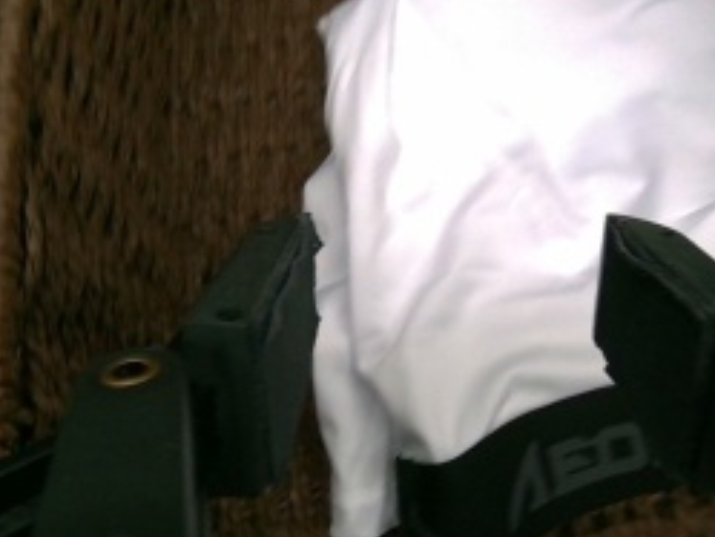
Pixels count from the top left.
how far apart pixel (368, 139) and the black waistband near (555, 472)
11.9cm.
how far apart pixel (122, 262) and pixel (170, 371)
11.0cm.
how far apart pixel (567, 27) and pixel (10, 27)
19.7cm.
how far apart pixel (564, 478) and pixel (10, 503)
15.2cm.
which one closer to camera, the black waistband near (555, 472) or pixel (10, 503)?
Pixel (10, 503).
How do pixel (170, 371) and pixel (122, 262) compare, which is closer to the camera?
Pixel (170, 371).
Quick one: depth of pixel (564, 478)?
18.0cm.
